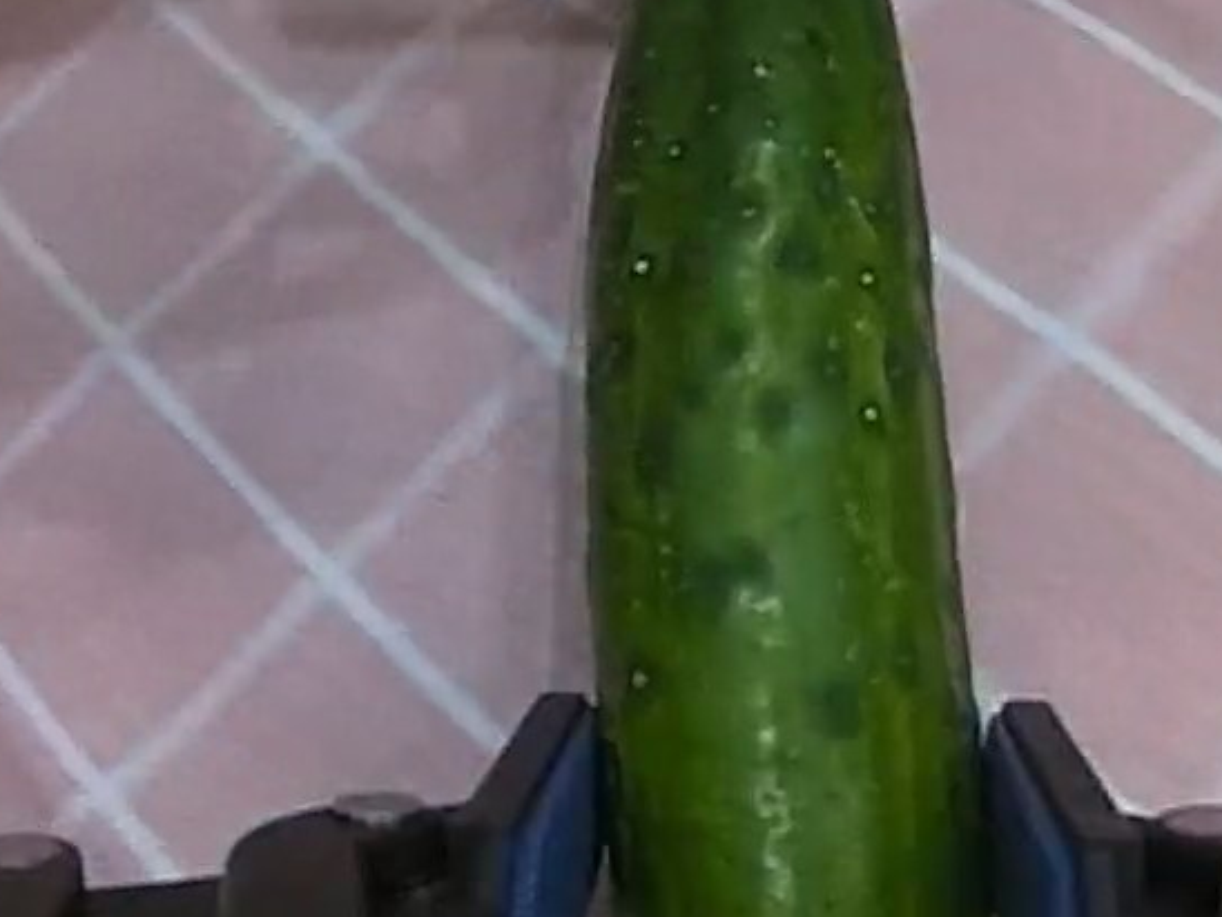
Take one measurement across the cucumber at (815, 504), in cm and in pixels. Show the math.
Physical size: about 3.1 cm
Edge pixels: (590, 524), (952, 492)
Apparent size = sqrt((952 - 590)^2 + (524 - 492)^2) = 363 px
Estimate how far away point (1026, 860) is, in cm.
11.4
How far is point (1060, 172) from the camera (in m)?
0.206
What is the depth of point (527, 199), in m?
0.214
